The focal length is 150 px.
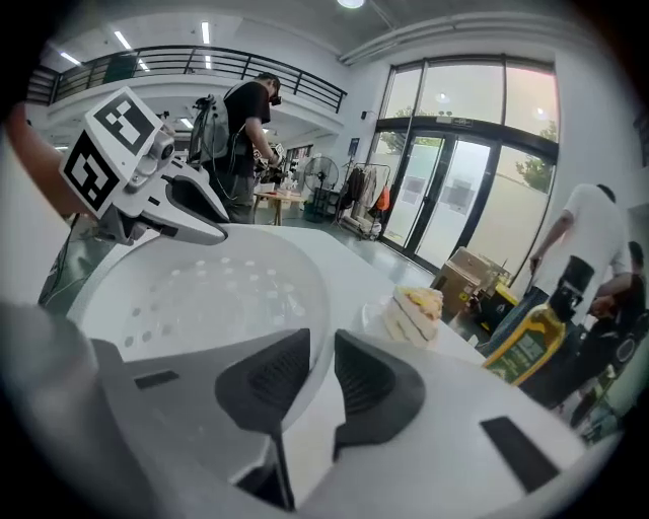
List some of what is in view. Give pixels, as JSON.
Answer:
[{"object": "tray", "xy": [203, 294]}]

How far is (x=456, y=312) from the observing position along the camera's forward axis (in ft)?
4.555

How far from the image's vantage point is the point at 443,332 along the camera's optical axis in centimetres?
21.6

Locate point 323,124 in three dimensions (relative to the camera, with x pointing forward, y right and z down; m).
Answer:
(3.203, -0.032, -3.388)

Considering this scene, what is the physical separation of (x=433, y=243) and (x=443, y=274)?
1024 mm

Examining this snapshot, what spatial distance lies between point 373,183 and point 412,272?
1.822 m

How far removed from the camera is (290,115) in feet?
9.092

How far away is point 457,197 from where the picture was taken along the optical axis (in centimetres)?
189.3

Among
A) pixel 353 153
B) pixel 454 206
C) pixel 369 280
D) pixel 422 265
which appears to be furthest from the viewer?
pixel 353 153

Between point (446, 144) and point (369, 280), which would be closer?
point (369, 280)

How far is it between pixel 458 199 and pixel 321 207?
3033mm

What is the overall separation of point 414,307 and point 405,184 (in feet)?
10.517

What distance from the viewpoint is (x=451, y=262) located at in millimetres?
1667

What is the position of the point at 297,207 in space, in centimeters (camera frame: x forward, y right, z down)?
(443.4, -82.7, -148.0)

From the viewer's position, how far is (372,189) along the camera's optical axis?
282.1 cm

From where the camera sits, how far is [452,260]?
1675 millimetres

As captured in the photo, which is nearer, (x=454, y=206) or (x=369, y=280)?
(x=369, y=280)

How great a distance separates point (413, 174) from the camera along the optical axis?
245.3 centimetres
